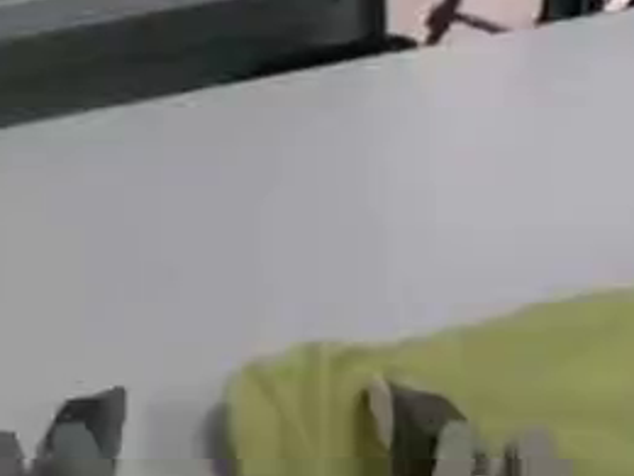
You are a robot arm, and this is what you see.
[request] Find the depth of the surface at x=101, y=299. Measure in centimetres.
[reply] 27 centimetres
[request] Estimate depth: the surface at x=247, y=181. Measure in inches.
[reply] 13 inches
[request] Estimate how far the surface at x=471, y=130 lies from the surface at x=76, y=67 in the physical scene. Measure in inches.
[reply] 35 inches
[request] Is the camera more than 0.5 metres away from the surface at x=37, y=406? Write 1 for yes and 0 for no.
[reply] 0
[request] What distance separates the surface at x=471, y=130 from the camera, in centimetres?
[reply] 37 centimetres
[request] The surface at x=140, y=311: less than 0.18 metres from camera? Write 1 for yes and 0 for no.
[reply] 0
